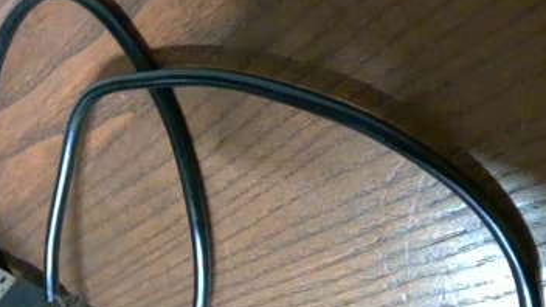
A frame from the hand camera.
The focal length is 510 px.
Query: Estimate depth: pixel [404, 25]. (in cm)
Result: 9.2 centimetres.
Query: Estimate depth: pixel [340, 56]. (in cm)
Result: 10.1 centimetres.
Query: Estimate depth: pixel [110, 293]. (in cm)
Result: 17.2 centimetres.
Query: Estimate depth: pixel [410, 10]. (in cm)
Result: 9.0 centimetres.
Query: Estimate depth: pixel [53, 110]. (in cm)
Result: 15.9 centimetres.
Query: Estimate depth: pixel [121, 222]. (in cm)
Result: 15.7 centimetres.
